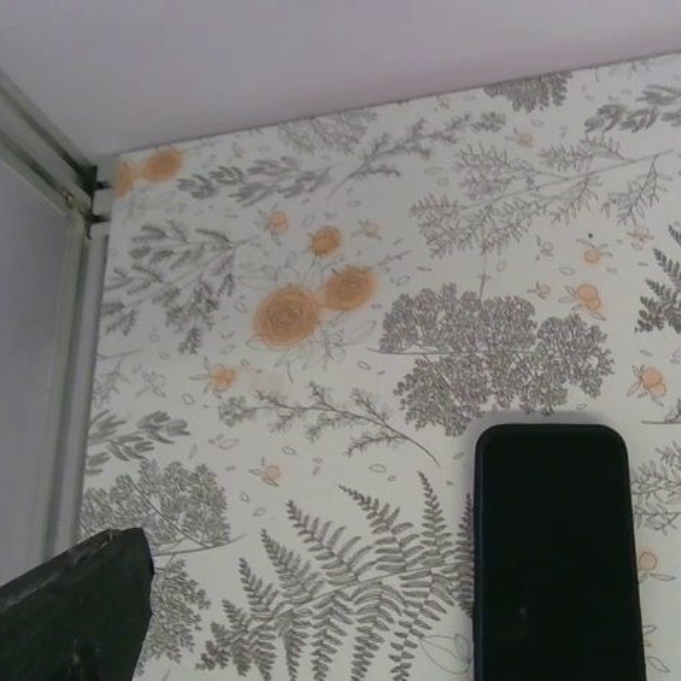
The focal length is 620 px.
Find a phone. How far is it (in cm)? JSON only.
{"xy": [555, 563], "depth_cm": 28.9}
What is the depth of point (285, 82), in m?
0.416
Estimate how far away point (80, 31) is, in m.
0.363
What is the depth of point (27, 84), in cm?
39.2
